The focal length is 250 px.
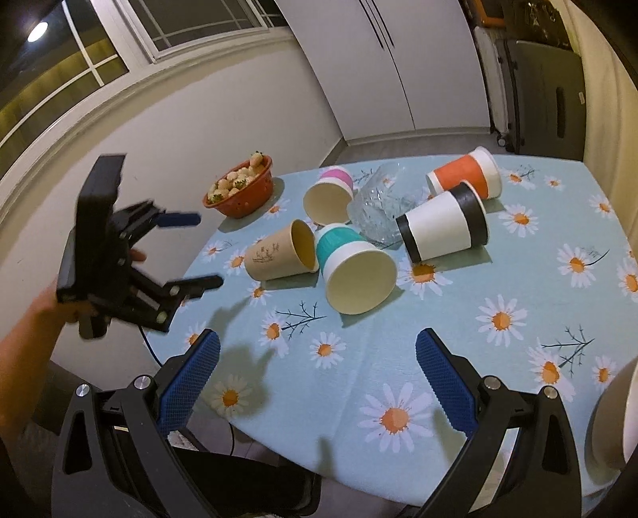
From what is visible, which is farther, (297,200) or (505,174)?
(297,200)

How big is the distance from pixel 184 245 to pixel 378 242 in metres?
0.669

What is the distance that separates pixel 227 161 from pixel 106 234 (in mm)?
835

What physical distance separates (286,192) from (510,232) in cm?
43.3

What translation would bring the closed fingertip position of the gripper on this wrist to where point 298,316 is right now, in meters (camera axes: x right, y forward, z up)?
(-0.022, 0.159, -0.026)

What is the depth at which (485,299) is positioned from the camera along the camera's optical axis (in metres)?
0.200

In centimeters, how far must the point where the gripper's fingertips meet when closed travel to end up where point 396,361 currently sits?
11.8

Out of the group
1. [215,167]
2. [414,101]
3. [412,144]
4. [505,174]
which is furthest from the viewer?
[412,144]

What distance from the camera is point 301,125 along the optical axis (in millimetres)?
1215

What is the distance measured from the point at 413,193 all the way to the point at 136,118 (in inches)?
31.88

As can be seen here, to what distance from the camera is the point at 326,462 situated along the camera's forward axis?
0.164 metres

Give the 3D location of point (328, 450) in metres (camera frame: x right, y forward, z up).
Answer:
(0.011, 0.172, -0.165)

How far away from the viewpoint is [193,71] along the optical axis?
24.61 inches

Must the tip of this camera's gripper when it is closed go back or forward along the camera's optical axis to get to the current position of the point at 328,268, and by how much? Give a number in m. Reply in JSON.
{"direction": "forward", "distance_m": 0.099}

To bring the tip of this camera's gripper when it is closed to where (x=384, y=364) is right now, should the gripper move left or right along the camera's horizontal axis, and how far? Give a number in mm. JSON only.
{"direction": "right", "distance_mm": 63}

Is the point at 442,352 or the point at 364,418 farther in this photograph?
the point at 364,418

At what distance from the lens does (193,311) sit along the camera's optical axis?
38.2cm

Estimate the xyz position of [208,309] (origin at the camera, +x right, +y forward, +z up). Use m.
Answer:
(-0.175, 0.370, -0.072)

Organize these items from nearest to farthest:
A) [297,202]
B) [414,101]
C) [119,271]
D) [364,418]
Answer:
1. [119,271]
2. [364,418]
3. [297,202]
4. [414,101]

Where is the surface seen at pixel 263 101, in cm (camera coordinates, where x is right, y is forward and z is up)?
(-25.0, 95.8, 77.6)

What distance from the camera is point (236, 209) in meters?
0.492

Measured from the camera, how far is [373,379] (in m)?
0.203

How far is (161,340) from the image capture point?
371 millimetres

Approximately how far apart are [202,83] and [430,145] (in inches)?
49.33

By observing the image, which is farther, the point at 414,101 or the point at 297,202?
the point at 414,101

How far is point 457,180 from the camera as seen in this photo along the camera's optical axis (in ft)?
0.816

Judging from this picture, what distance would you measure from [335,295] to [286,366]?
98 mm
